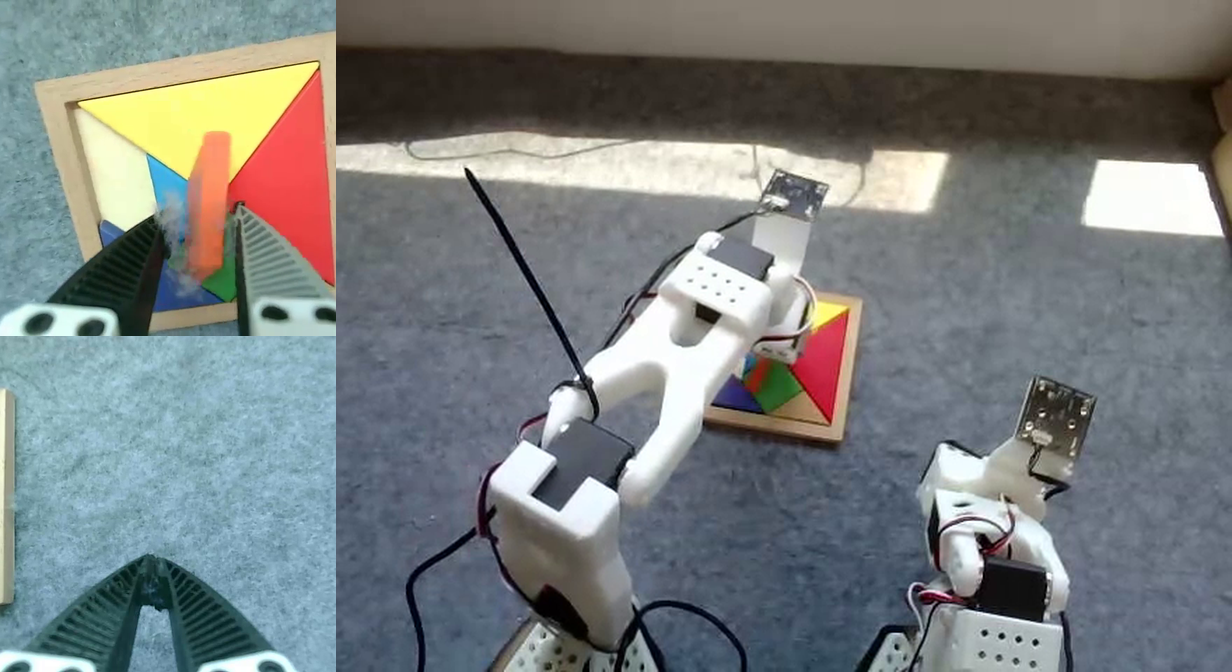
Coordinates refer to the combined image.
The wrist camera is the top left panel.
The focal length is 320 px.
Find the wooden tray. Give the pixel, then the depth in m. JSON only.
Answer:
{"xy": [177, 68], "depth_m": 0.123}

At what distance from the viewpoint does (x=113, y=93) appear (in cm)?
12.8

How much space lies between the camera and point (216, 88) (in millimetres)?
123

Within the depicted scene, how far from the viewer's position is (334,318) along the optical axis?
0.070m

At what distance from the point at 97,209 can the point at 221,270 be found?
62mm

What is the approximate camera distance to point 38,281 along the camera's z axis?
161mm

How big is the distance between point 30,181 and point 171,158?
0.067 meters

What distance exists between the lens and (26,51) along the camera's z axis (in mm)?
135

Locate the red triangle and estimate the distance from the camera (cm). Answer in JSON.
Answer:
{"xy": [289, 189], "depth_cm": 13.0}

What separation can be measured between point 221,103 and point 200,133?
0.56 inches

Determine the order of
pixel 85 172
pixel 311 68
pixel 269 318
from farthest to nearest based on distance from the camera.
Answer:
pixel 85 172 → pixel 311 68 → pixel 269 318

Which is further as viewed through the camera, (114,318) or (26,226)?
(26,226)

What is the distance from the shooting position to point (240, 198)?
133 millimetres

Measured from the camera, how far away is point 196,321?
0.150 m

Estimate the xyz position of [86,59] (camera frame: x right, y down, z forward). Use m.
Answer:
(-0.034, -0.045, 0.134)

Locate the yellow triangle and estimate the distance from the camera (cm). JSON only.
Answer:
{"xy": [190, 116], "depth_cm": 12.6}

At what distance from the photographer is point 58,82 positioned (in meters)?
0.129

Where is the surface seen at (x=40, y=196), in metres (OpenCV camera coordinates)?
(-0.058, 0.013, 0.150)

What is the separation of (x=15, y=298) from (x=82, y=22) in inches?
5.32

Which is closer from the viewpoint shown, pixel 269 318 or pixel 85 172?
pixel 269 318
